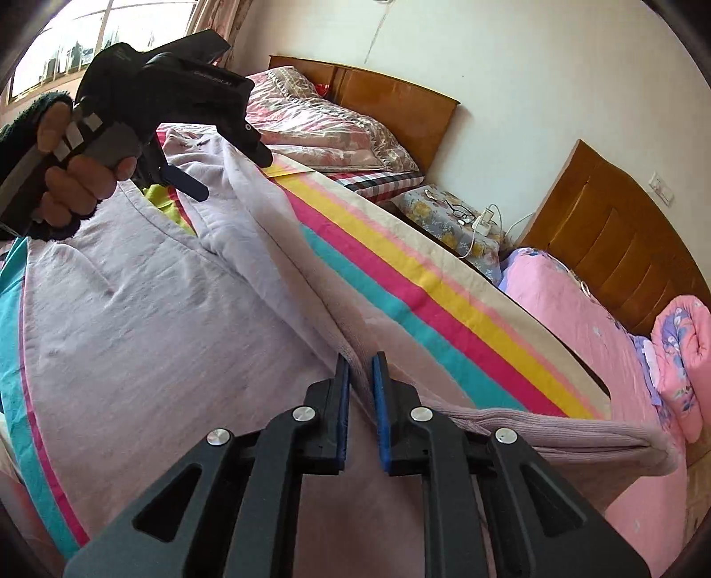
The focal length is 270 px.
pixel (528,304) distance to camera (millimeters) = 670
pixel (451,217) distance to camera (millimeters) = 1118
pixel (421,167) distance to camera (millimeters) = 1385
pixel (321,205) distance to camera (millimeters) = 397
pixel (339,462) distance to camera (millimeters) = 63
